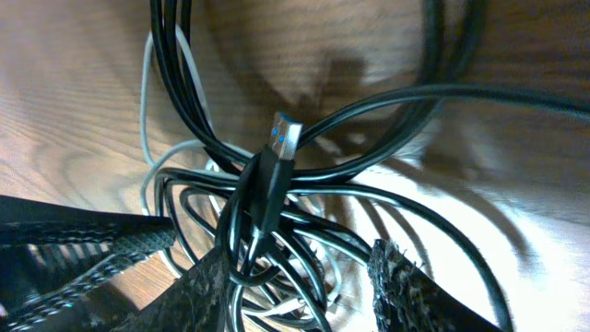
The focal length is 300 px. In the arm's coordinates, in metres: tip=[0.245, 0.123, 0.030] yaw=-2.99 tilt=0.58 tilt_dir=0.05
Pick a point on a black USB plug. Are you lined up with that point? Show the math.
Black USB plug: at (275, 164)
Where the gripper would land: (327, 236)
Offset right in the image ≈ -0.011 m
Offset up in the image ≈ 0.032 m
Image right, in the arm's axes = (cos(yaw), sin(yaw)) = (cos(-2.99), sin(-2.99)) = (-0.989, -0.151)
Image up, in the arm's axes = (-sin(yaw), cos(yaw)) = (0.151, -0.989)
Move = offset right × image right + offset up × image up = -0.011 × (-0.989, -0.151) + 0.032 × (0.151, -0.989) = (0.016, -0.030) m
Target = tip + move = (0.245, 0.123) + (0.016, -0.030) = (0.261, 0.093) m
Distance to move = √(0.016² + (-0.030)²) = 0.034 m
Lined up (within 0.02 m)? 0.034 ≥ 0.02, so no
